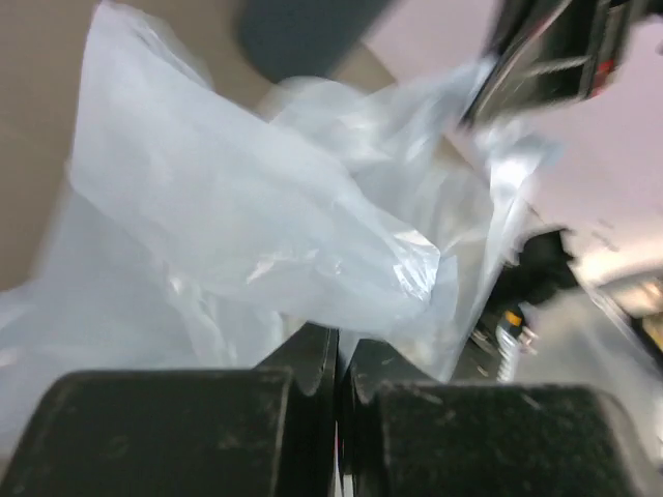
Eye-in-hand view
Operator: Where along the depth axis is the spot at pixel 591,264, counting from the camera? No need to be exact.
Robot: I'd say 34 inches.
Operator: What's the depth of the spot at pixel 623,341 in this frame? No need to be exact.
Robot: The spot at pixel 623,341 sits about 33 inches away.
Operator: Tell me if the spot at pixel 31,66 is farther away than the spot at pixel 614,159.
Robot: No
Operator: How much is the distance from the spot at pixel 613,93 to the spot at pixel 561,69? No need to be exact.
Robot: ~22 inches
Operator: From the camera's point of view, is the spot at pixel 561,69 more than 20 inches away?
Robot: No
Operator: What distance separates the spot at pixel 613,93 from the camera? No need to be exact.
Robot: Depth: 26 inches.
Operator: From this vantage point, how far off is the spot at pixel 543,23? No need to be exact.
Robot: Looks like 8 inches.
